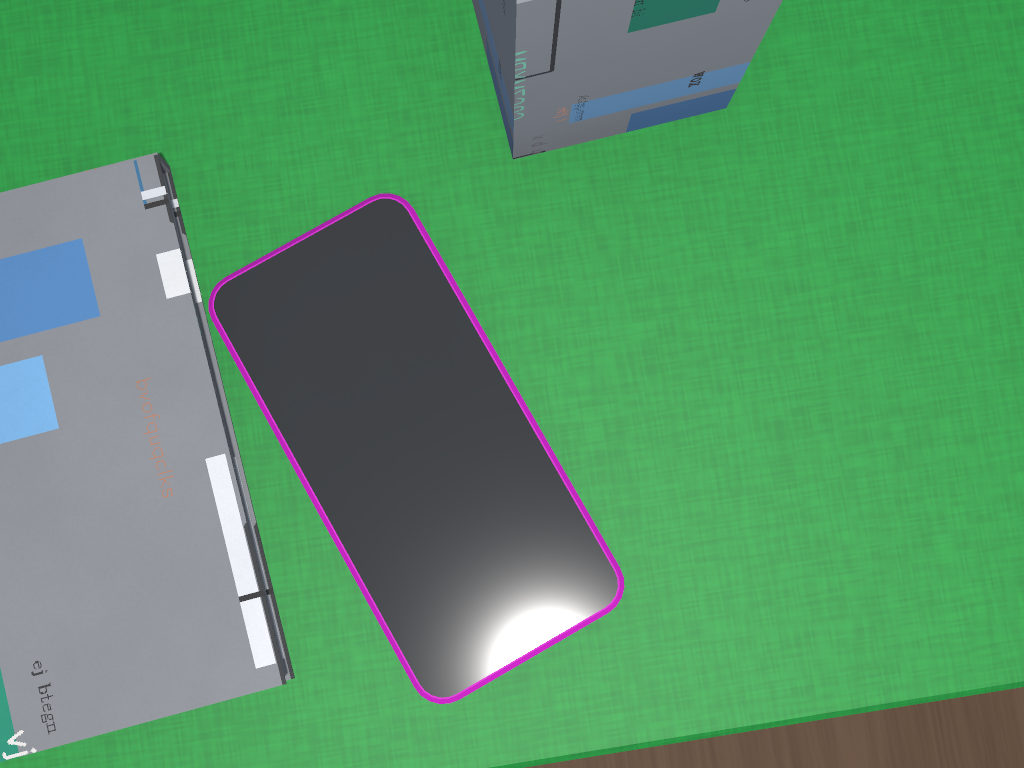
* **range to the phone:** 0.377 metres
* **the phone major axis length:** 0.142 metres
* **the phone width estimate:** 0.068 metres
